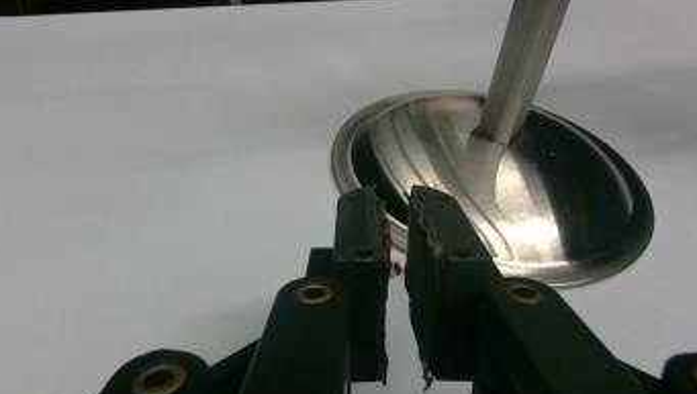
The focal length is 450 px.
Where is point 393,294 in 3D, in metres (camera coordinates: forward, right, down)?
(0.149, 0.015, 0.033)

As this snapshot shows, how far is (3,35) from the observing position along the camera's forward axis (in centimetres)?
29.5

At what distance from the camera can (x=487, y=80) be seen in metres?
0.290

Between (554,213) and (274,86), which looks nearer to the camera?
(554,213)

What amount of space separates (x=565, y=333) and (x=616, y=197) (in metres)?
0.163

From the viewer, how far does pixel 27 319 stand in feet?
0.447

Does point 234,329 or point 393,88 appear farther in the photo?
point 393,88

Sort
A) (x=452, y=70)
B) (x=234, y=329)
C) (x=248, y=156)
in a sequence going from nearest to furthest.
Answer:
(x=234, y=329) < (x=248, y=156) < (x=452, y=70)

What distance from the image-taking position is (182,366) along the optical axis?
0.182ft

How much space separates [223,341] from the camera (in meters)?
0.134

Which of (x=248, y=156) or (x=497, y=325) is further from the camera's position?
(x=248, y=156)

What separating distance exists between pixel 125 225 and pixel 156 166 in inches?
1.51

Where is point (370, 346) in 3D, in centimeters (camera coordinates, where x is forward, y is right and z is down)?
(7.6, 0.4, 2.6)

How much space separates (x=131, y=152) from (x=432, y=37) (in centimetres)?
23.4

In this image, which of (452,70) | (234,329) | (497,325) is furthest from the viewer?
(452,70)

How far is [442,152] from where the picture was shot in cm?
21.3

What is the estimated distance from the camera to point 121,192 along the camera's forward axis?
0.184 meters

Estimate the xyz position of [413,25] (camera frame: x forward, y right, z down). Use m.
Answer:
(0.358, 0.052, -0.137)

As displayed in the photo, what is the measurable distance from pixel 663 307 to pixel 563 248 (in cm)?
3.8

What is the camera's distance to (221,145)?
0.703 ft

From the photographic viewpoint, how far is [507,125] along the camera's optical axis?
0.636 ft

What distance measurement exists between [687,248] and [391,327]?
0.133 metres

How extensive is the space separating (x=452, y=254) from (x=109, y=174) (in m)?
0.171
